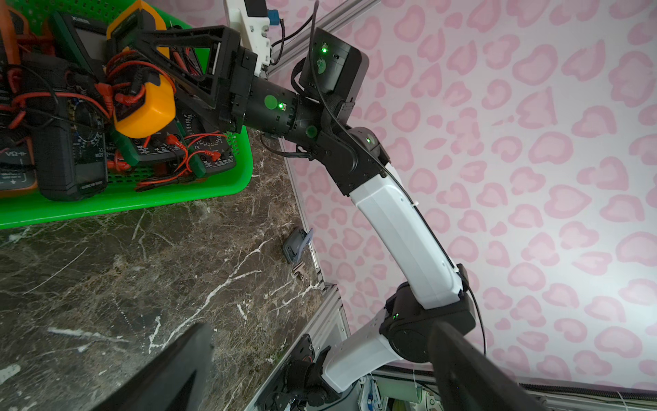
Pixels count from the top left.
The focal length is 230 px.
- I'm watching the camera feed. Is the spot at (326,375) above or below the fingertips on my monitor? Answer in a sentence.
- In the image, the spot at (326,375) is below the fingertips.
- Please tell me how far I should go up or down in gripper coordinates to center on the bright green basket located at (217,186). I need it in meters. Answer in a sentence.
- The gripper's vertical error to the bright green basket located at (217,186), expressed in its own frame, is 0.055 m down.
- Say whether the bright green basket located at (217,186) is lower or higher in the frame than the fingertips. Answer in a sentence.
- In the frame, the bright green basket located at (217,186) appears higher than the fingertips.
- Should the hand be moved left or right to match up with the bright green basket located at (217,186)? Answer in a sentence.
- To line up with the bright green basket located at (217,186), the gripper must shift left.
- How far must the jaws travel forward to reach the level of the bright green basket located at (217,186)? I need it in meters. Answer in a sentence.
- For the fingertips to be even with the bright green basket located at (217,186), the arm must advance 0.285 m.
